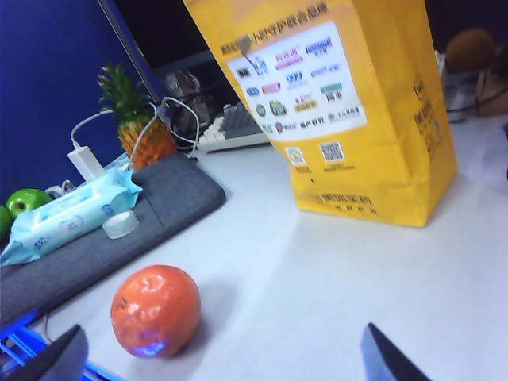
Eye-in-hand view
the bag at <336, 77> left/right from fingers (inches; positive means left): -2.6
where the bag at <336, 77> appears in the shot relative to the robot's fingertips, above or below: above
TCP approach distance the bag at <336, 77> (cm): 22.9
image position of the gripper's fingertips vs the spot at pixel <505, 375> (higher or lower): higher
